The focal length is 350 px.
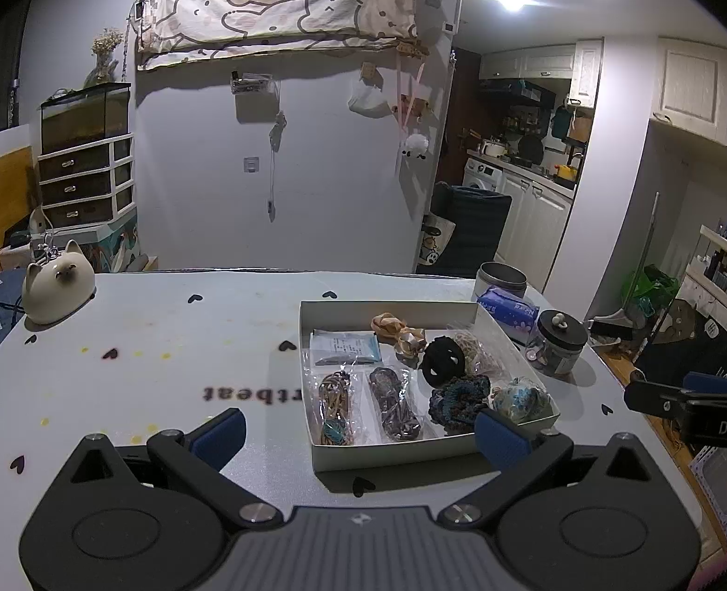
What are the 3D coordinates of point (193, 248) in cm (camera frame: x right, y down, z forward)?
(-67.7, -20.0, 126.9)

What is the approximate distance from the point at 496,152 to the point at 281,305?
282.7 centimetres

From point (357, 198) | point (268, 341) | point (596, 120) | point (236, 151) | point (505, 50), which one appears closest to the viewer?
point (268, 341)

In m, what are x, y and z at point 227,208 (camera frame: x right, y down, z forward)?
(-0.513, -0.339, 1.222)

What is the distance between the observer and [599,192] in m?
1.544

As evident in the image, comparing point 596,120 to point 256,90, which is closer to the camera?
point 256,90

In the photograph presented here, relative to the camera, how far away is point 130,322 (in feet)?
1.686

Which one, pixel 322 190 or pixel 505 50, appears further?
pixel 505 50

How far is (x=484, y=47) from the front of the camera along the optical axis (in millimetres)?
2474

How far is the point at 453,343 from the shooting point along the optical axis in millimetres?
500

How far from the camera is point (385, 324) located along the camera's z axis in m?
0.540

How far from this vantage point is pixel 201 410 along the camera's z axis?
38.7 cm

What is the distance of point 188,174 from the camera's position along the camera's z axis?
3.695 ft

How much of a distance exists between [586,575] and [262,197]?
1.329 m

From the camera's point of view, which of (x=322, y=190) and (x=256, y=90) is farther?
(x=322, y=190)

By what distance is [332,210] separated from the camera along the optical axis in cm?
129.5

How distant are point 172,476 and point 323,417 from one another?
1.098ft

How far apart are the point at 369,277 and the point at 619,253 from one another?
60.99 inches

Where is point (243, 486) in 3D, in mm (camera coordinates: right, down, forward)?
(-127, 197, 308)

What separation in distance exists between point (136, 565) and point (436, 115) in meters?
1.366

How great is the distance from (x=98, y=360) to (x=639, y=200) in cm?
213.7

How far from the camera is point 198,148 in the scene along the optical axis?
1.087 m

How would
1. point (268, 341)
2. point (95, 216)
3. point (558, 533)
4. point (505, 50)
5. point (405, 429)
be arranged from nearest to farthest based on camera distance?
point (558, 533) → point (405, 429) → point (268, 341) → point (95, 216) → point (505, 50)
